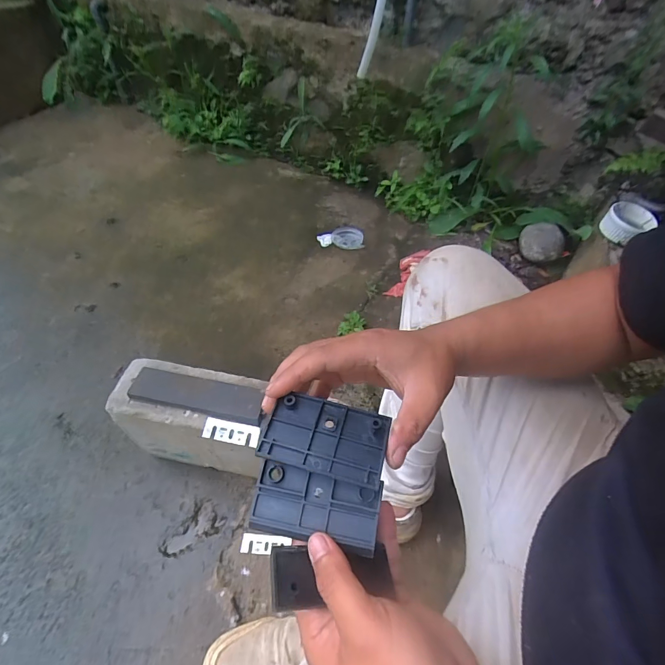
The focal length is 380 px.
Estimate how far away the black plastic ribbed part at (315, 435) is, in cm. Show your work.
Edge pixels: (262, 426), (384, 459)
Actual size ≈ 8.7 cm
Apparent size = √((384 - 262)² + (459 - 426)²) = 126 px
Depth = focal length × actual size / apparent size = 380 × 8.7 / 126 = 26.2 cm
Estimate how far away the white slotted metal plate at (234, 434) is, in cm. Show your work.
Edge pixels: (203, 427), (259, 438)
Actual size ≈ 8.3 cm
Apparent size = √((259 - 203)² + (438 - 427)²) = 57 px
Depth = focal length × actual size / apparent size = 380 × 8.3 / 57 = 55.3 cm
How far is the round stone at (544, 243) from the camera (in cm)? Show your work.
Edge pixels: (518, 243), (565, 243)
Actual size ≈ 13.0 cm
Apparent size = 565 - 518 = 47 px
Depth = focal length × actual size / apparent size = 380 × 13.0 / 47 = 105.1 cm
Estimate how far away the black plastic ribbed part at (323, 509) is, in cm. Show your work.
Edge pixels: (255, 492), (378, 520)
Actual size ≈ 8.4 cm
Apparent size = √((378 - 255)² + (520 - 492)²) = 126 px
Depth = focal length × actual size / apparent size = 380 × 8.4 / 126 = 25.3 cm
